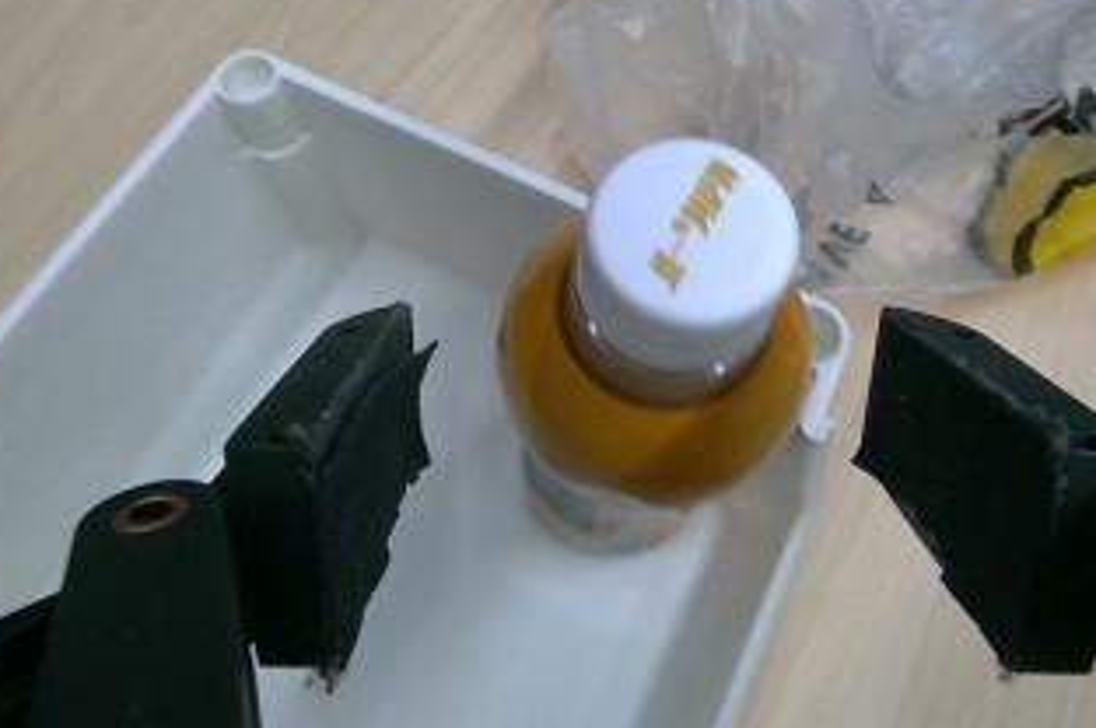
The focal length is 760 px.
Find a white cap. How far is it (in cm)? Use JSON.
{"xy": [688, 253], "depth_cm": 10.1}
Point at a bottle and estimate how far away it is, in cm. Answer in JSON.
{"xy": [656, 320], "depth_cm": 10.0}
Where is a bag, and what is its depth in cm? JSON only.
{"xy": [978, 57], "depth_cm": 24.6}
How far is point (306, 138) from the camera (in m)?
0.238
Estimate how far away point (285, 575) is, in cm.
7.1
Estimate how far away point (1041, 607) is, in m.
0.072
